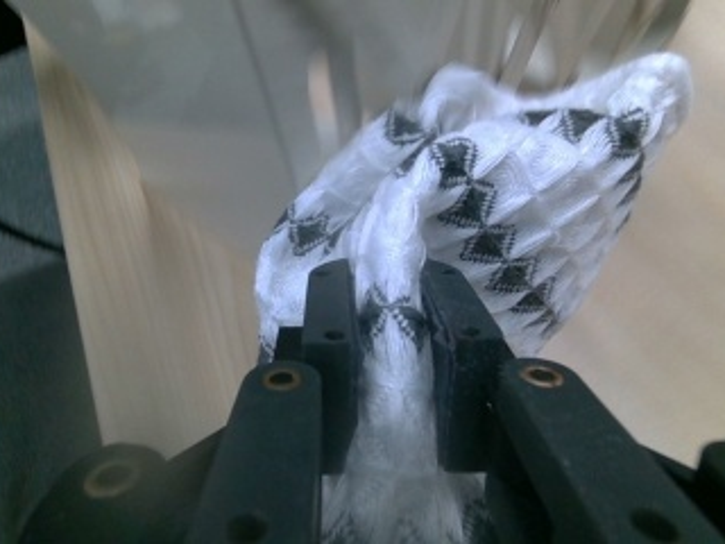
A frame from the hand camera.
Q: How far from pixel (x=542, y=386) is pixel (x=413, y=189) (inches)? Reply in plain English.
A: The segment joining pixel (x=413, y=189) and pixel (x=542, y=386) has a length of 1.7 in.
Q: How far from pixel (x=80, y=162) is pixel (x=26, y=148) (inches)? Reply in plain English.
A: The segment joining pixel (x=26, y=148) and pixel (x=80, y=162) has a length of 50.1 in.
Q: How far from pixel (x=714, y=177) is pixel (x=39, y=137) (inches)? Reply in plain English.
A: The segment joining pixel (x=39, y=137) and pixel (x=714, y=177) has a length of 59.1 in.
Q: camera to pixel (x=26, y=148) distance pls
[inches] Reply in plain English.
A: The distance from the camera to pixel (x=26, y=148) is 49.4 in.
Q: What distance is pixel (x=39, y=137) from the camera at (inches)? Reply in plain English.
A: Seen from the camera, pixel (x=39, y=137) lies at a depth of 50.0 in.
